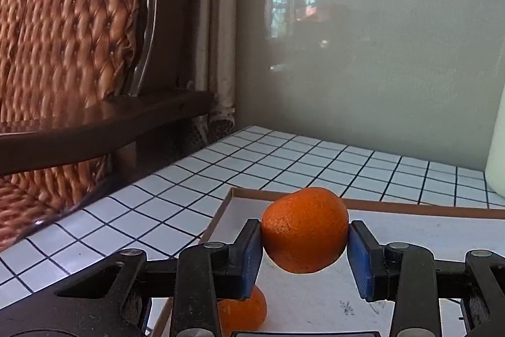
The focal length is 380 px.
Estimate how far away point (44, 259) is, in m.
0.274
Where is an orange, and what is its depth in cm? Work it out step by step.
Pixel: (304, 227)
Endpoints: (291, 194), (321, 268)
Span in the image = √((321 − 291)² + (268 − 194)²) = 80 px
Physical span ≈ 3.1 cm
Depth = focal length × physical span ÷ span in the image = 380 × 3.1 ÷ 80 = 14.7 cm
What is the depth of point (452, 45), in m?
0.579
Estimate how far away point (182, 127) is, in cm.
67.6
